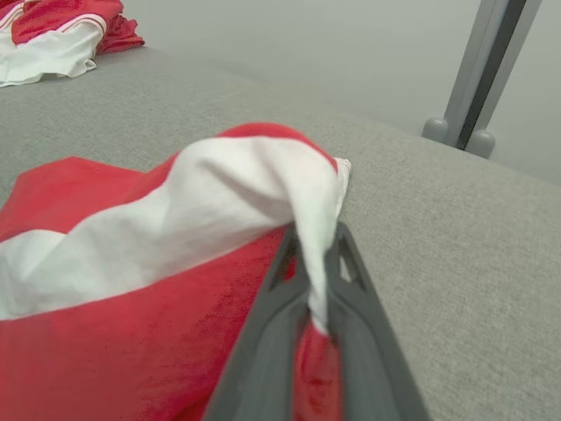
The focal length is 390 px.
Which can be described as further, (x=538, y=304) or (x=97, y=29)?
(x=97, y=29)

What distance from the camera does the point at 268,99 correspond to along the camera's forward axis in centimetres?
41.1

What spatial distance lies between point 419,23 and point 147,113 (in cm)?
42.2

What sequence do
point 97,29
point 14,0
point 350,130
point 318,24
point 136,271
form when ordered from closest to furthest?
point 136,271 → point 350,130 → point 97,29 → point 14,0 → point 318,24

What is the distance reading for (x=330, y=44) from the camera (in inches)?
25.71

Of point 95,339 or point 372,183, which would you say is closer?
point 95,339

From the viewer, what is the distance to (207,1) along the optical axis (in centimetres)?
74.6

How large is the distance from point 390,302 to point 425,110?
49.8cm

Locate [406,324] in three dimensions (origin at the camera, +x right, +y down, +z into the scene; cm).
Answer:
(6.9, 6.3, 20.4)

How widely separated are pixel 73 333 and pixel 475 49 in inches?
23.53

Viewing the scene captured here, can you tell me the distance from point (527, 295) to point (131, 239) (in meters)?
0.222

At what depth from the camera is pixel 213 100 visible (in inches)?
15.71

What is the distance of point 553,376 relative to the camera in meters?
0.181

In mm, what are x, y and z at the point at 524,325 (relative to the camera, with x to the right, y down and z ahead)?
(138, 66, 203)

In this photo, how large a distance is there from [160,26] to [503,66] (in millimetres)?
691

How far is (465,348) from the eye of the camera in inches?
7.62

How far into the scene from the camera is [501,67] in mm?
527

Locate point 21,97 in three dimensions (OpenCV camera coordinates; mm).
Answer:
(-253, -111, 397)

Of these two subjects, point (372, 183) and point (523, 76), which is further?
point (523, 76)

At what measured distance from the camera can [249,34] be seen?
2.419 ft

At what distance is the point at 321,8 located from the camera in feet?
2.055

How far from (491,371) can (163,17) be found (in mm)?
889

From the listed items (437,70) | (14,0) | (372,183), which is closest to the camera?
(372,183)
